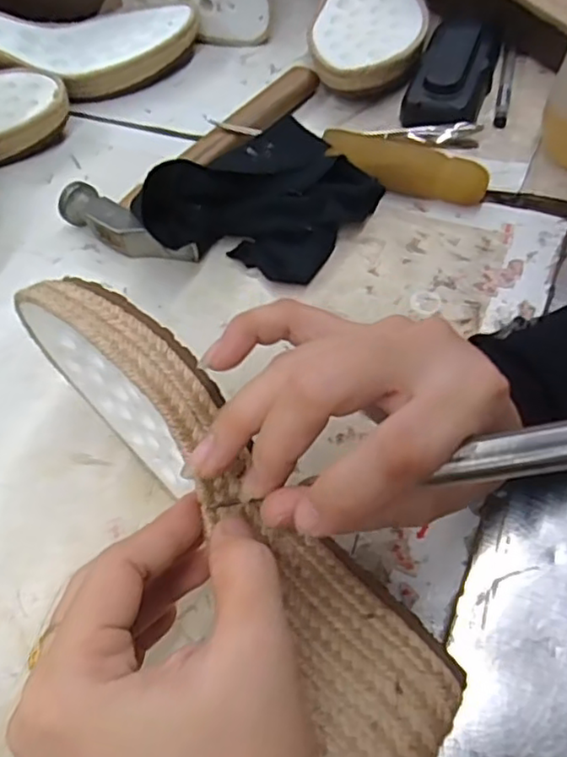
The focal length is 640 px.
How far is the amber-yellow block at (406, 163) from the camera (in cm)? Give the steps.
Opposite edges: (323, 138), (489, 180)
Actual span across the line of sight ≈ 10.5 cm
Span in the image = √((489 - 323)² + (180 - 138)²) = 171 px
Distance = focal length · actual span / span in the image = 640 · 10.5 / 171 = 39.3 cm
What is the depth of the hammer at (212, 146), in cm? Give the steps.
Opposite edges: (60, 215), (319, 81)
Actual span across the line of sight ≈ 19.3 cm
Span in the image = √((319 - 60)² + (215 - 81)²) = 292 px
Distance = focal length · actual span / span in the image = 640 · 19.3 / 292 = 42.3 cm
